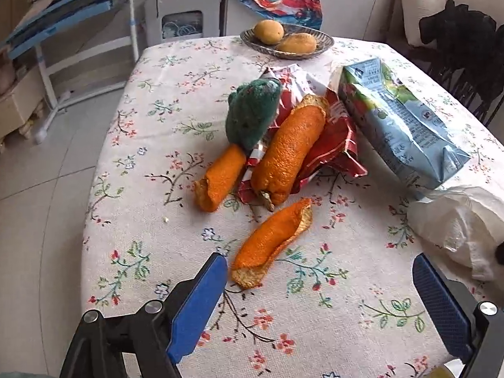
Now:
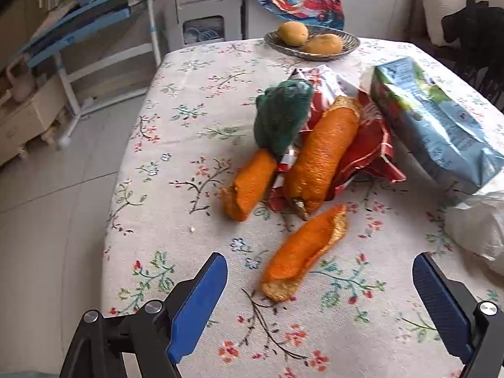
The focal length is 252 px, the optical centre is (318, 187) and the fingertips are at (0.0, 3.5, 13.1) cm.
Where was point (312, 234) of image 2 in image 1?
[279, 225]
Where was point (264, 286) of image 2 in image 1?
[233, 273]
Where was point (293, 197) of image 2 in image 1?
[260, 189]
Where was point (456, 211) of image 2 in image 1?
[419, 205]
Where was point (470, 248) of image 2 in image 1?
[432, 240]
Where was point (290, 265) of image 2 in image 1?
[259, 254]
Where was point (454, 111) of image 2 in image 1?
[419, 111]
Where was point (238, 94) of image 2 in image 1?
[212, 91]
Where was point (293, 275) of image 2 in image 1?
[260, 263]
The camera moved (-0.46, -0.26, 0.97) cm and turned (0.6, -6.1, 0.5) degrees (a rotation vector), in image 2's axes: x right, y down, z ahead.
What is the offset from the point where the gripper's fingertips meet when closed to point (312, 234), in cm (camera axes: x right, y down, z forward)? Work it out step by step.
Same point in image 1: (279, 225)
Lens distortion: small
With the camera's turn undone = (279, 225) rotated by (-0.6, 6.1, -0.5) degrees = (306, 228)
Disparity in x = 306 − 312 = -6 px, too small to triangulate
Depth by eye ≈ 13.2 cm
Right of the camera = (x − centre x) × depth / focal length = (312 − 318) × 13.2 / 252 = -0.3 cm
Down from the camera = (y − centre y) × depth / focal length = (234 − 187) × 13.2 / 252 = 2.5 cm
Offset = (right, down, depth) − fingertips = (-0.3, 2.5, 13.2) − (0.0, 3.5, 13.1) = (-0.3, -1.0, 0.1) cm
If I closed now, would that point be between the fingertips? yes
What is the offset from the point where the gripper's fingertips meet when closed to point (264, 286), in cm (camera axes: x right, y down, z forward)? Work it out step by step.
Same point in image 1: (233, 273)
Lens distortion: significant, but it mostly cancels in the depth
With the camera's turn undone = (233, 273) rotated by (-0.6, 6.1, -0.5) degrees = (262, 274)
Disparity in y = 274 − 286 = -12 px
Pixels from centre = 274 − 187 = 87 px
Depth = (focal length × move down − pixels from centre × move ahead) / disparity = (252 × (-0.26) − 87 × 0.97) / (-12) = (-65.52 − 84.39) / (-12) = -149.91 / (-12) = 12.5 cm
Right of the camera ≈ -2.9 cm
Down from the camera ≈ 5.3 cm
Offset = (right, down, depth) − fingertips = (-2.9, 5.3, 12.5) − (0.0, 3.5, 13.1) = (-2.9, 1.8, -0.6) cm
If I closed now, would that point be between the fingertips? maybe
